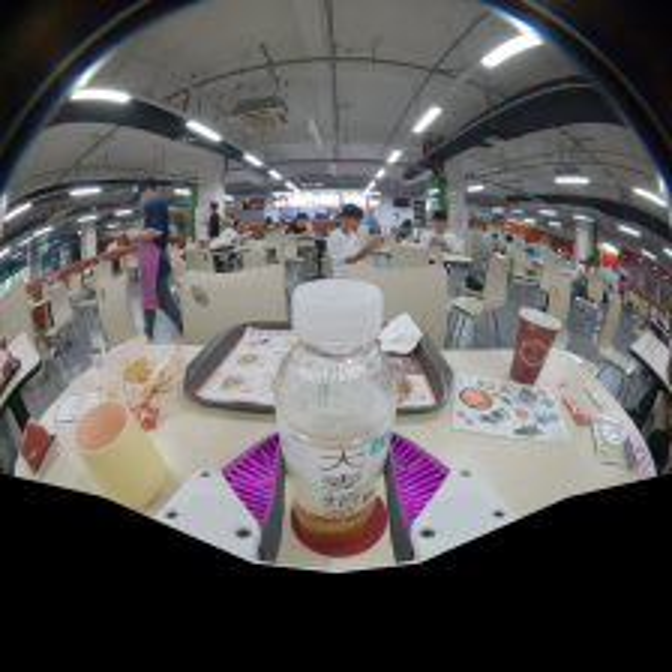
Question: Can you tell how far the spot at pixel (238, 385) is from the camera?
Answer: 15.4 inches

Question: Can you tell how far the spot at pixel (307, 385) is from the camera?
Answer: 3.9 inches

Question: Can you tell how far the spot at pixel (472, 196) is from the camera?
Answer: 241.0 inches

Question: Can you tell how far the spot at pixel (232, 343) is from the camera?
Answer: 20.5 inches

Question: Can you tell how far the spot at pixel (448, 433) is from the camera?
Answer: 11.8 inches

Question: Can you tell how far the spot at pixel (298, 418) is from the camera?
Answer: 3.9 inches

